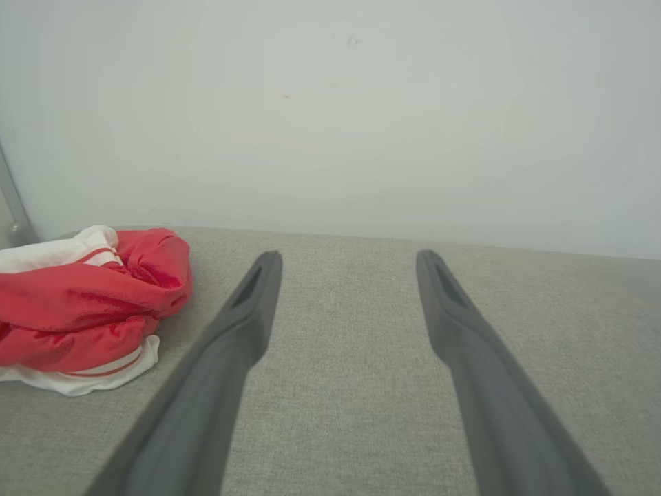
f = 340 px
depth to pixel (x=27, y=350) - 222 millimetres
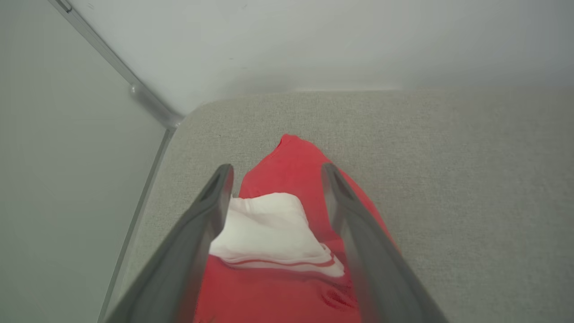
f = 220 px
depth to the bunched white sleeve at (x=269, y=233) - 175 millimetres
